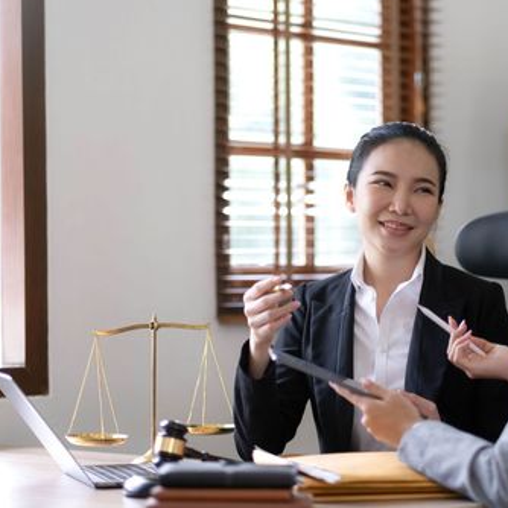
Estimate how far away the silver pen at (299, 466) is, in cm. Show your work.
Edge pixels: (252, 453), (338, 481)
Actual span parallel to the image plane: about 14.2 cm
Span in the image = sqrt((338 - 252)^2 + (481 - 453)^2) = 90 px
Focal length: about 1330 px
Depth = focal length * actual span / span in the image = 1330 * 14.2 / 90 = 209.8 cm
